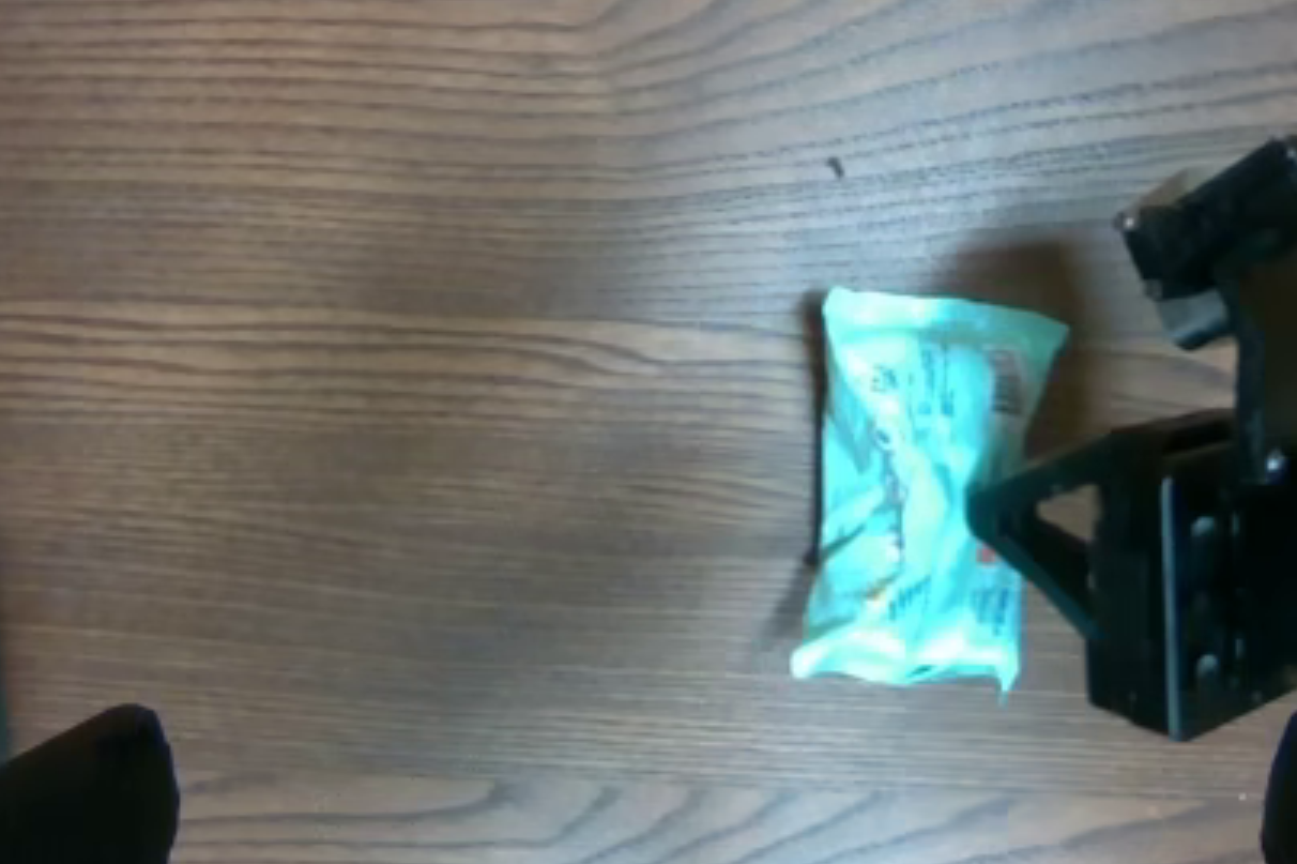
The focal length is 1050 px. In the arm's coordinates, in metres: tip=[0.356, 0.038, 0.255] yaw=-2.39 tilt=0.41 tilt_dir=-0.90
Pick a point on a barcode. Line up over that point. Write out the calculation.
Barcode: pixel (1003, 361)
Where the gripper would land: (675, 457)
Offset right in the image ≈ 0.104 m
Offset up in the image ≈ 0.034 m
Image right, in the arm's axes = (cos(yaw), sin(yaw)) = (cos(-2.39), sin(-2.39)) = (-0.731, -0.683)
Image up, in the arm's axes = (-sin(yaw), cos(yaw)) = (0.683, -0.731)
Move = offset right · image right + offset up · image up = 0.104 · (-0.731, -0.683) + 0.034 · (0.683, -0.731) = (-0.053, -0.096) m
Target = tip + move = (0.356, 0.038) + (-0.053, -0.096) = (0.303, -0.058) m
Length of the move = √((-0.053)² + (-0.096)²) = 0.110 m
Lined up already (within 0.02 m)? 0.110 ≥ 0.02, so no
